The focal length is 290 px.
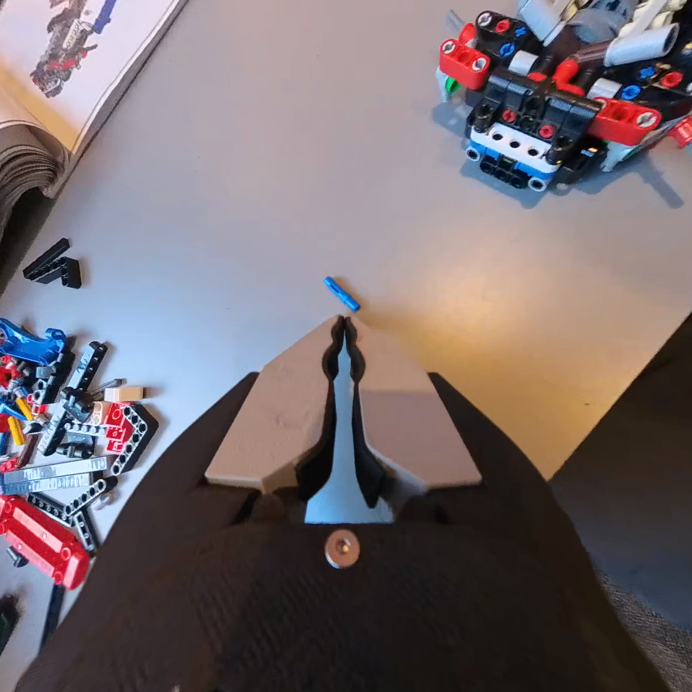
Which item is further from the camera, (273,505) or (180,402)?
(180,402)

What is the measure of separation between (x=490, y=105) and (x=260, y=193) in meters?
0.125

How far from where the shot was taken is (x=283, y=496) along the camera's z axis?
0.068 m

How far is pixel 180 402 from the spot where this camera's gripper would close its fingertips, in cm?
11.8

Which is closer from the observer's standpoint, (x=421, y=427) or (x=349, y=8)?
(x=421, y=427)

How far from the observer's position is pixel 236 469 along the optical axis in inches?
2.62

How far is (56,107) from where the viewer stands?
0.230 m

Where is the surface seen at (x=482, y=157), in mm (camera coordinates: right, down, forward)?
(66, -91, 140)

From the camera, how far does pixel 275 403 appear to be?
0.084m

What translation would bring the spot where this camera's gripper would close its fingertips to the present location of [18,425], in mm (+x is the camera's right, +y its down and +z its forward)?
(-245, 75, 65)

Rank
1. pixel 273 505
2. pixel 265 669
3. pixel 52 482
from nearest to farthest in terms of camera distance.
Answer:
1. pixel 265 669
2. pixel 273 505
3. pixel 52 482

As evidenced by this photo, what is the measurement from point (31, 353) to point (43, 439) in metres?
0.064

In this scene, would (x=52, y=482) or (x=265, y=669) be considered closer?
(x=265, y=669)

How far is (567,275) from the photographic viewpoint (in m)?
0.128

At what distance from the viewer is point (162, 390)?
0.185 metres

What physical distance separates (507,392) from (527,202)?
3.50 inches

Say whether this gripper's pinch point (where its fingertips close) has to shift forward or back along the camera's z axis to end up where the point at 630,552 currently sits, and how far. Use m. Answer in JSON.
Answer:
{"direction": "forward", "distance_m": 0.055}

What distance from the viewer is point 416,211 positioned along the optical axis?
0.149 metres

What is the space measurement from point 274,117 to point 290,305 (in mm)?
119

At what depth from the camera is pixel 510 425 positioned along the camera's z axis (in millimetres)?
130

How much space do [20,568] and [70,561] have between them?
0.220ft

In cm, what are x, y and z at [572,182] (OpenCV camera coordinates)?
(9.9, -7.1, 12.6)

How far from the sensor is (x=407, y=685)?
0.037m

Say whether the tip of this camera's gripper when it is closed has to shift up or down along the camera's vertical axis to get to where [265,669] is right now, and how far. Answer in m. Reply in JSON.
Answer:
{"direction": "down", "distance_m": 0.058}

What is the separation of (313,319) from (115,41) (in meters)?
0.272

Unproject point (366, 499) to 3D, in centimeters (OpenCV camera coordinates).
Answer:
(1.0, 7.3, 13.9)

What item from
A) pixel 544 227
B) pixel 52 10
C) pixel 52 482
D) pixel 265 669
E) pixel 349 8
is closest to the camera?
pixel 265 669
